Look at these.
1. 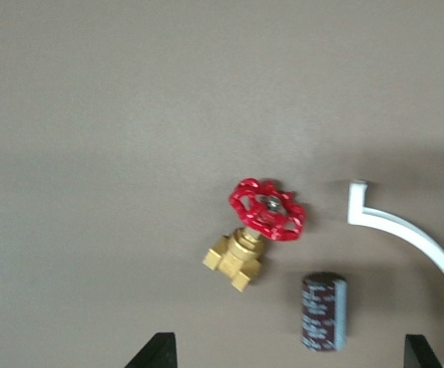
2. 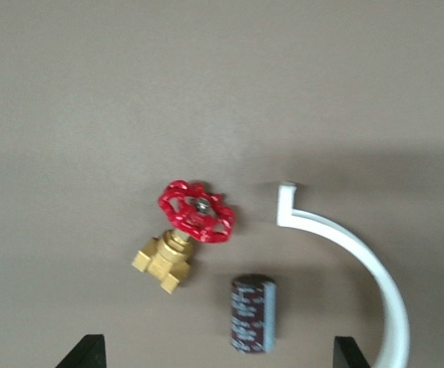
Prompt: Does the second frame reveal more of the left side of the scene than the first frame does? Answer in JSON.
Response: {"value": "no"}

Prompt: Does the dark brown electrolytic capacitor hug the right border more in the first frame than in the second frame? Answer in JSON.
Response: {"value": "yes"}

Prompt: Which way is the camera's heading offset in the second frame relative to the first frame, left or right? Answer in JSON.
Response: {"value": "right"}

